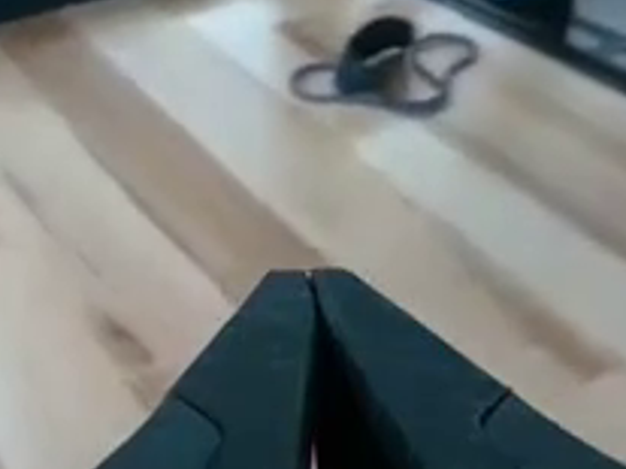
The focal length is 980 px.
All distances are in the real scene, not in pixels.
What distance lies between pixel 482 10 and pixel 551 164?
15.5 centimetres

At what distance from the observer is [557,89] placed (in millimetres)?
465

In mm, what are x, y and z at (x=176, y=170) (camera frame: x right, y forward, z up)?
(-58, 408, 27)

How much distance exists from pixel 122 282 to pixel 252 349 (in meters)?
0.272

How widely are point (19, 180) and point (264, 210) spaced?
0.345ft

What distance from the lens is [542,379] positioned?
312 mm

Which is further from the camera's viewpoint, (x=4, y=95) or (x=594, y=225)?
(x=4, y=95)

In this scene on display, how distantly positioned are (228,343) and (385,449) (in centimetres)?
1.8

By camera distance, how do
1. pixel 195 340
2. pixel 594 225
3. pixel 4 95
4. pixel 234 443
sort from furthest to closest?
pixel 4 95, pixel 594 225, pixel 195 340, pixel 234 443

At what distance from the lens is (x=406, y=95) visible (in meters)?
0.460

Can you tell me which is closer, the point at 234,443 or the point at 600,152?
the point at 234,443

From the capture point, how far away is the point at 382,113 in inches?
17.58

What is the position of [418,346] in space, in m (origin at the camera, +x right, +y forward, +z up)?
(0.009, 0.086, -0.009)

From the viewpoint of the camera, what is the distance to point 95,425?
295 millimetres

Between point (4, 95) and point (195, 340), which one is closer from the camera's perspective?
point (195, 340)

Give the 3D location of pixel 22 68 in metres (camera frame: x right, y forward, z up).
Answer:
(-0.149, 0.485, 0.085)

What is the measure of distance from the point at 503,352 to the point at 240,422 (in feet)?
0.857

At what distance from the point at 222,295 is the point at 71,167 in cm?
10.9

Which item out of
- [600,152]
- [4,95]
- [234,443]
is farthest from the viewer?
[4,95]

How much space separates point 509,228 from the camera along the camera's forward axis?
14.78 inches

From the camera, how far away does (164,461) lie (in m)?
0.064

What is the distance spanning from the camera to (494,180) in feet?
1.320

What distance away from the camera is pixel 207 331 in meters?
0.328
